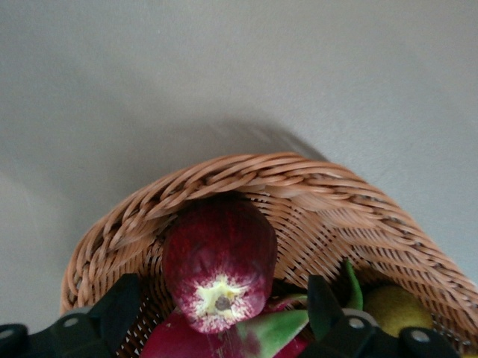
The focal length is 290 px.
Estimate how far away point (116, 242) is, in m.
0.160
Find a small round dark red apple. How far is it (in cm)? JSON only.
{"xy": [219, 255], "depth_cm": 14.4}
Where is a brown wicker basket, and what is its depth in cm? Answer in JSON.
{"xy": [329, 216], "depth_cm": 20.9}
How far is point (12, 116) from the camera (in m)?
0.198
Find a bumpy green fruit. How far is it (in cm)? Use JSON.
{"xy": [393, 307], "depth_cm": 21.2}
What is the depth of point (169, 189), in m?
0.150
